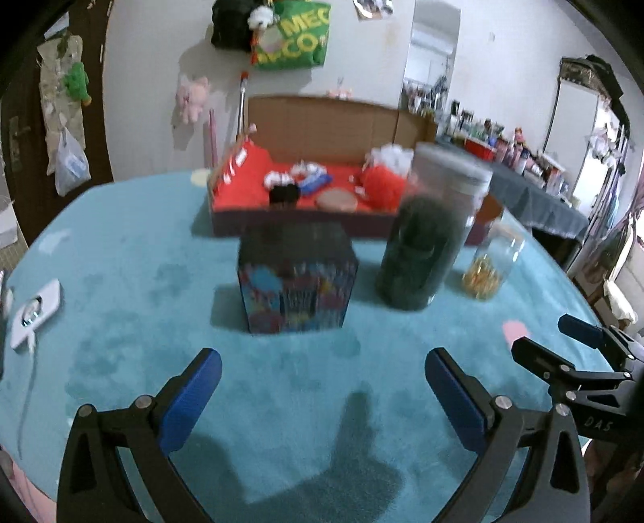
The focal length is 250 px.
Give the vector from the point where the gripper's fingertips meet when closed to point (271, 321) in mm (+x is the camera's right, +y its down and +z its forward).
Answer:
(-34, -7, 30)

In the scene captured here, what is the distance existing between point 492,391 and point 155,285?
0.303m

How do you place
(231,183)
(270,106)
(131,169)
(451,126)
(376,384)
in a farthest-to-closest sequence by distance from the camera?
(131,169) → (451,126) → (270,106) → (231,183) → (376,384)

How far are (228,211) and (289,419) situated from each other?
0.188m

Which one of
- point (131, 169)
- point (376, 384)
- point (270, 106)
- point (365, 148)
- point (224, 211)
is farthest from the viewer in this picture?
point (131, 169)

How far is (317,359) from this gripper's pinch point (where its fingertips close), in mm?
37

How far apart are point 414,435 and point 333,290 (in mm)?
109

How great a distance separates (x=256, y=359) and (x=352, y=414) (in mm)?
73

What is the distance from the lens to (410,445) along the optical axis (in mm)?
121

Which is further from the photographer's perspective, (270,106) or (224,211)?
(270,106)

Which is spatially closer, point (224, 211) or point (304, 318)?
point (304, 318)

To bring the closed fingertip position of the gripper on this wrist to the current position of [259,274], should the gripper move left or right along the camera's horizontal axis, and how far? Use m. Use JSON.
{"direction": "left", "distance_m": 0.034}

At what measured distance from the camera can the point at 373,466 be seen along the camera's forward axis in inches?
4.36

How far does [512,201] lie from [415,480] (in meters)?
1.067

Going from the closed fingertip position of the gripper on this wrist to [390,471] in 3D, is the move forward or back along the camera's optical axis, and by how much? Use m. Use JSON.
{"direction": "back", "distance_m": 0.022}

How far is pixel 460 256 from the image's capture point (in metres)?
0.279

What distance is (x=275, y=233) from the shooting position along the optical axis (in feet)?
0.490

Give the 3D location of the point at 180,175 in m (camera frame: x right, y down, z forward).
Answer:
(-0.273, -0.199, 0.388)

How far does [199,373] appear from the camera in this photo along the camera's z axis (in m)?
0.085

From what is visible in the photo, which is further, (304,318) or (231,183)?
(231,183)

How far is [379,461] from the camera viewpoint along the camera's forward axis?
0.113 m

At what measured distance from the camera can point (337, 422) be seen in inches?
5.16

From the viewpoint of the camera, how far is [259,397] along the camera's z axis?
13.7 cm

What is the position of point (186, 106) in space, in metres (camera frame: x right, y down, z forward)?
(-0.671, -0.852, 0.858)

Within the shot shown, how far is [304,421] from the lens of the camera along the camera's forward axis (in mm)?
130

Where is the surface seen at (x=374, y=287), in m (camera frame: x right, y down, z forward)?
(0.047, 0.007, 0.220)

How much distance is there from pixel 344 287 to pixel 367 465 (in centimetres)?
11.1
